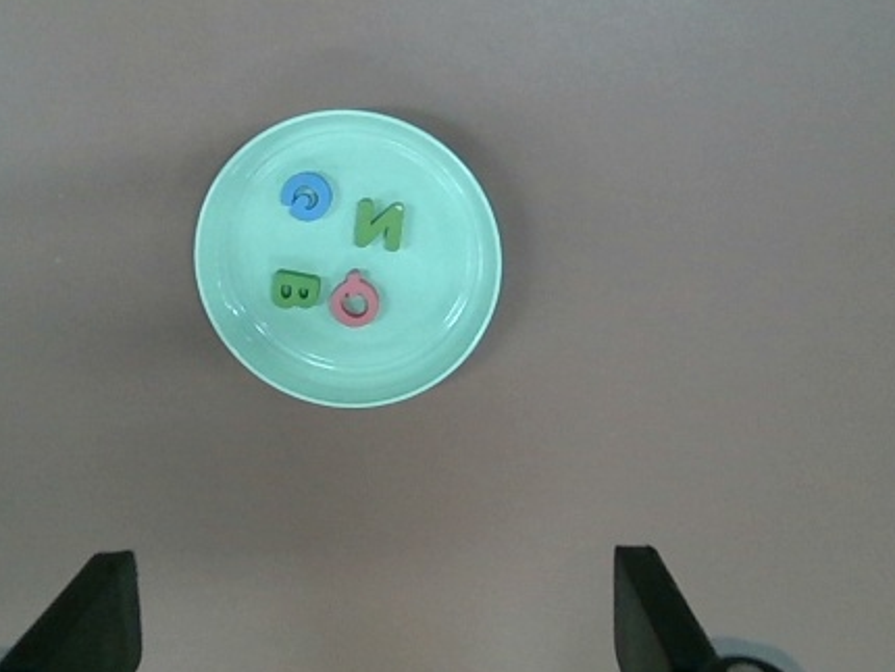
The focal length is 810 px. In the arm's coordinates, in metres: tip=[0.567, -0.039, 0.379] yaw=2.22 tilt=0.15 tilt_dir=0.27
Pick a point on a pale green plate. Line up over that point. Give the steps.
Pale green plate: at (384, 365)
Going straight down, the gripper lands at: (438, 216)
Error right in the picture: about -0.038 m
Error up in the picture: about -0.103 m
Picture right, in the arm's axes = (cos(yaw), sin(yaw)) = (cos(2.22), sin(2.22)) = (-0.605, 0.797)
Picture up, in the arm's axes = (-sin(yaw), cos(yaw)) = (-0.797, -0.605)
Move = error right * picture right + error up * picture up = -0.038 * (-0.605, 0.797) + (-0.103) * (-0.797, -0.605) = (0.105, 0.032) m
New position = tip + move = (0.567, -0.039) + (0.105, 0.032) = (0.672, -0.007) m
Distance to move = sqrt(0.105^2 + 0.032^2) = 0.110 m
Lined up before the move (within 0.02 m)? 0.110 >= 0.02, so no
